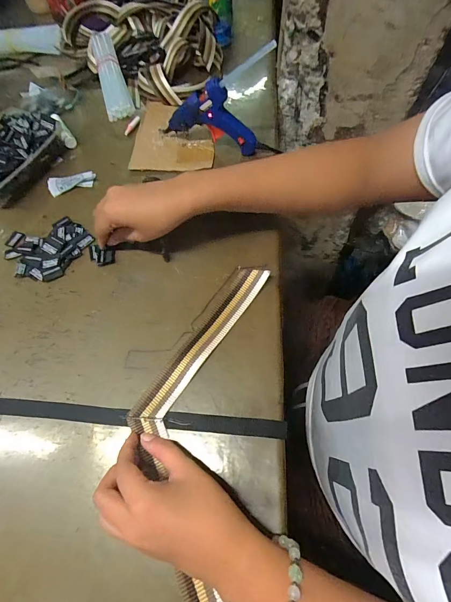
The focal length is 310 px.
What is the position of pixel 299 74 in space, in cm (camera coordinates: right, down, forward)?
(11.9, -36.3, 49.3)

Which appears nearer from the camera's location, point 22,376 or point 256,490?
point 256,490

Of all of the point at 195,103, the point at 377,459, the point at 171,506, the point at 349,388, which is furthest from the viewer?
the point at 195,103

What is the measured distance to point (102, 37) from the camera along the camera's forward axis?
576 mm

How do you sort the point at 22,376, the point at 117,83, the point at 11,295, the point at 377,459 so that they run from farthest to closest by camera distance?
the point at 117,83
the point at 11,295
the point at 22,376
the point at 377,459

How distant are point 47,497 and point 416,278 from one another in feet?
1.164

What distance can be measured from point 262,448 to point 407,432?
0.475 ft

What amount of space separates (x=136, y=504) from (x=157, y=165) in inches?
16.95

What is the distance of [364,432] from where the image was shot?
21.8 centimetres

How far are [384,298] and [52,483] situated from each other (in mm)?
329

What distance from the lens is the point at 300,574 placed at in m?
0.214

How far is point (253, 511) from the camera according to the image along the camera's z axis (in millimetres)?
269

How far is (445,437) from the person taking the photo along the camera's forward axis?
162 mm

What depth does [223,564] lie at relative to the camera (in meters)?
0.213

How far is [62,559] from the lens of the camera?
261 millimetres

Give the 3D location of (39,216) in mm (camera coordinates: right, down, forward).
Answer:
(-268, -121, 443)

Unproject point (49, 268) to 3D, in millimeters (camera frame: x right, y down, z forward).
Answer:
(-222, -41, 389)

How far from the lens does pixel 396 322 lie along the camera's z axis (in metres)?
0.198

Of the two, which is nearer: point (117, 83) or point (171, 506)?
point (171, 506)

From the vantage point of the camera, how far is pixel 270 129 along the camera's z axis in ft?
1.641

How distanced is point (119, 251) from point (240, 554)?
0.338 meters

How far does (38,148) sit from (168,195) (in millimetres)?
284
